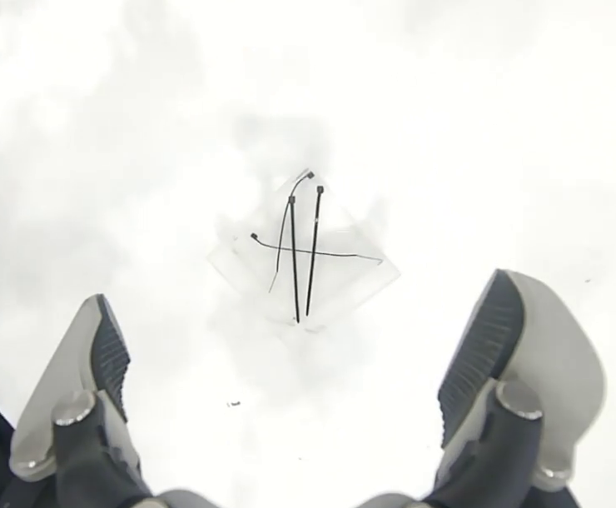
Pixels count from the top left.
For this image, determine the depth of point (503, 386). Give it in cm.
7.7 centimeters
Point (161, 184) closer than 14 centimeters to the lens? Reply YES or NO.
NO
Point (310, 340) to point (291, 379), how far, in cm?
3.9 centimeters
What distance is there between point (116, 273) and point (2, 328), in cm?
12.5 centimeters
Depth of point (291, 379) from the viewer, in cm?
30.1 centimeters
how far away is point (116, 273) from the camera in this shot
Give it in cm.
29.1 centimeters
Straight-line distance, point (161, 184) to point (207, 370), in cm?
15.5 centimeters
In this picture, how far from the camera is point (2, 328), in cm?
30.9 centimeters
